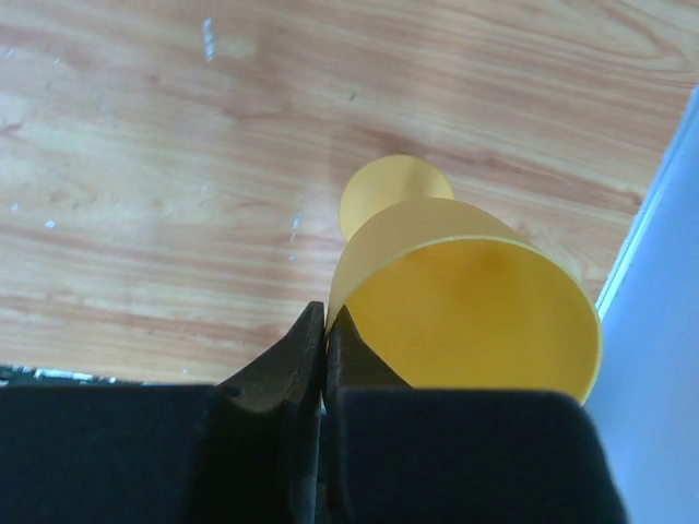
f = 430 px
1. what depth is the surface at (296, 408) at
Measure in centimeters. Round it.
6
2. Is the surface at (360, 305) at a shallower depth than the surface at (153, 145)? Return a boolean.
true
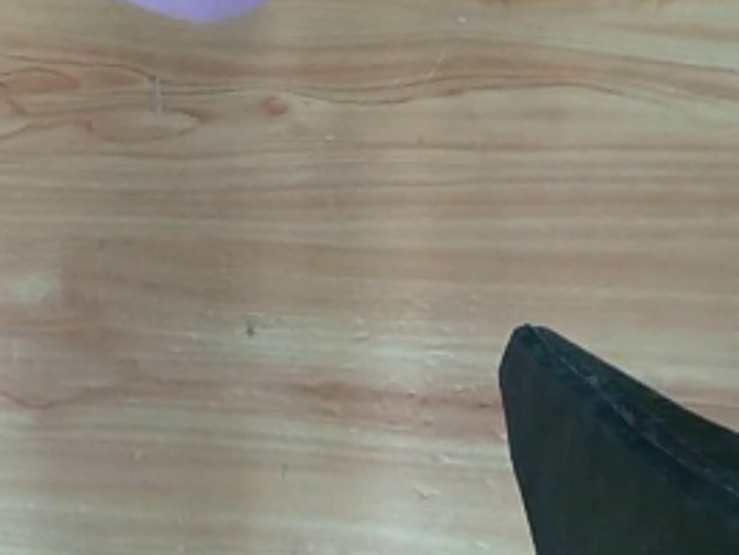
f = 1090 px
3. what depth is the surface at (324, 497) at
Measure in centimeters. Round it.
42
